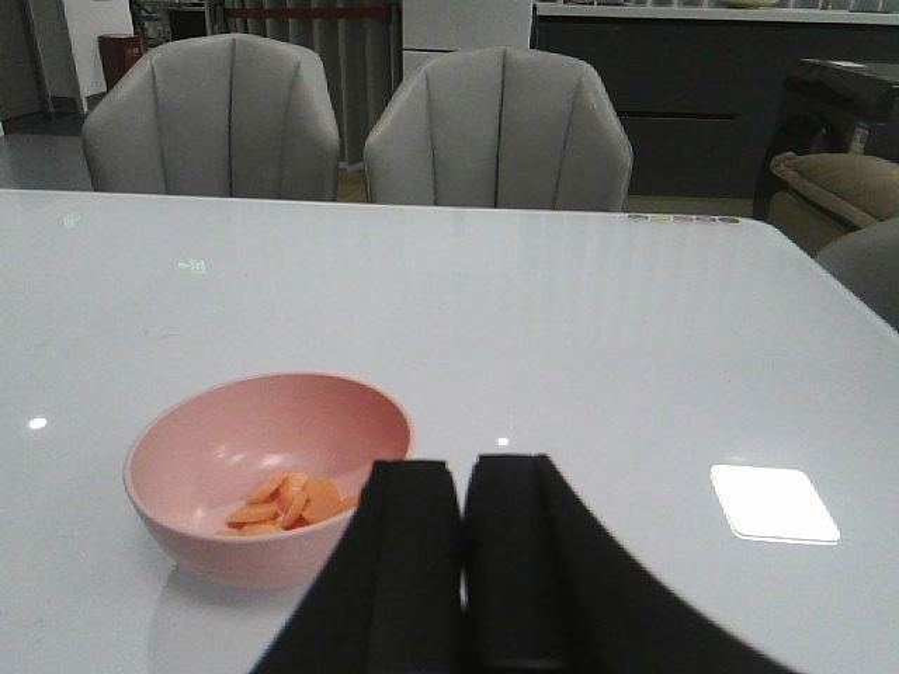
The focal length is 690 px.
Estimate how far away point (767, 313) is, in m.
0.639
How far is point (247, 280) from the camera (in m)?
0.675
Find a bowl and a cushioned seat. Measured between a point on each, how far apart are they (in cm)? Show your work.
Bowl: at (194, 466), depth ≈ 37.4 cm
Cushioned seat: at (219, 115), depth ≈ 134.7 cm
Difference across the image ≈ 56.2 cm
Depth difference = 134.7 − 37.4 = 97.3 cm
Straight-line distance = √(difference across the image² + depth difference²) = √(56.2² + 97.3²) = 112.4 cm
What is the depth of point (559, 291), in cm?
67.2
